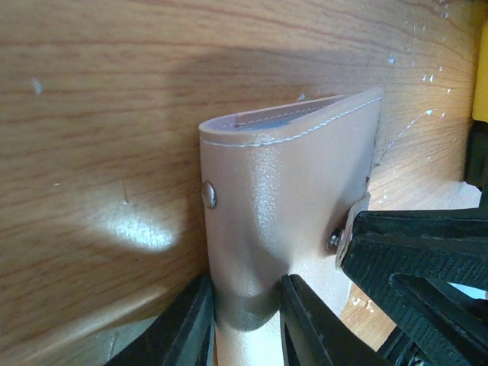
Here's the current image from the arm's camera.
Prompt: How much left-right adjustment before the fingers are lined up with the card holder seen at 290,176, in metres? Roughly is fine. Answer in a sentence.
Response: The left/right displacement of the card holder seen at 290,176 relative to the tool tip is 0.01 metres to the right.

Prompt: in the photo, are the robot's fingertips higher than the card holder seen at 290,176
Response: No.

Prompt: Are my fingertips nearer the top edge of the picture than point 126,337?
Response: Yes.

